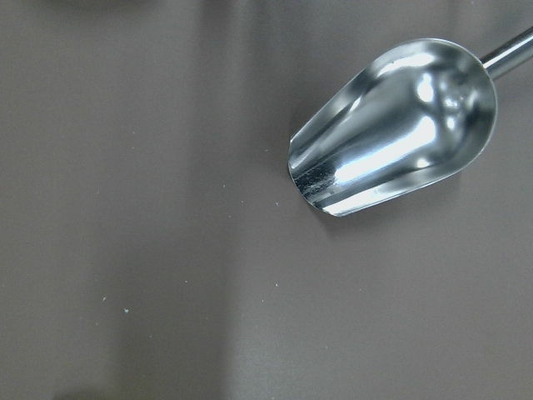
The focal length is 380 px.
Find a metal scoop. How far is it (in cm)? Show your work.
Position in the image: (413, 118)
Opposite edges: (389, 50), (444, 178)
Span in the image = √((444 - 389)² + (178 - 50)²) = 139 px
Actual span ≈ 9.9 cm
Distance = focal length × actual span / span in the image = 380 × 9.9 / 139 = 27.1 cm
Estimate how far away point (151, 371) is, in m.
0.298
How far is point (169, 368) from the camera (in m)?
0.298
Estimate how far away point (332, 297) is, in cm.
30.0
